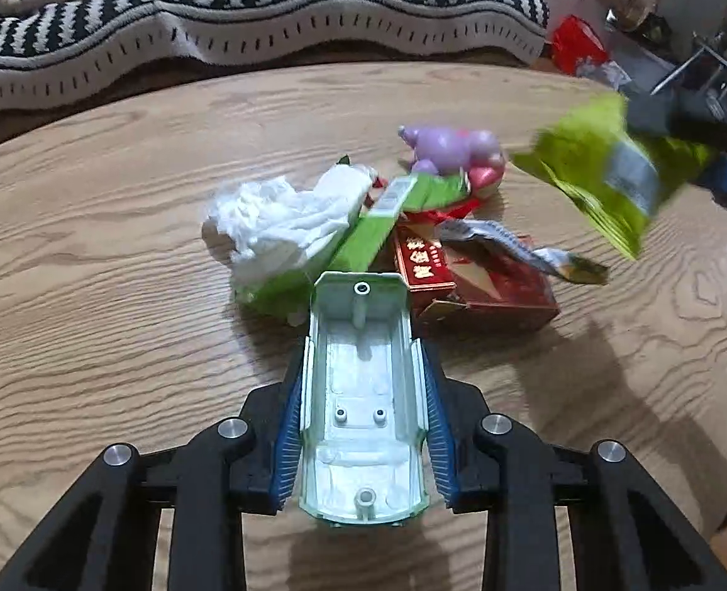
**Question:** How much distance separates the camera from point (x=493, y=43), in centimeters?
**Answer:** 82.8 centimeters

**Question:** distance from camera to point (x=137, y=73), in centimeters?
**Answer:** 58.2 centimeters

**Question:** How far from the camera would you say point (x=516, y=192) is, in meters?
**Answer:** 0.281 meters

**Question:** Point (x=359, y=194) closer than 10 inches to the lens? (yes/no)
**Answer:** Yes

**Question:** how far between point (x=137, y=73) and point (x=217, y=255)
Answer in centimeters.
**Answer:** 66.4 centimeters

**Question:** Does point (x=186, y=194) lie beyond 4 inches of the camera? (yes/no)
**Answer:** Yes

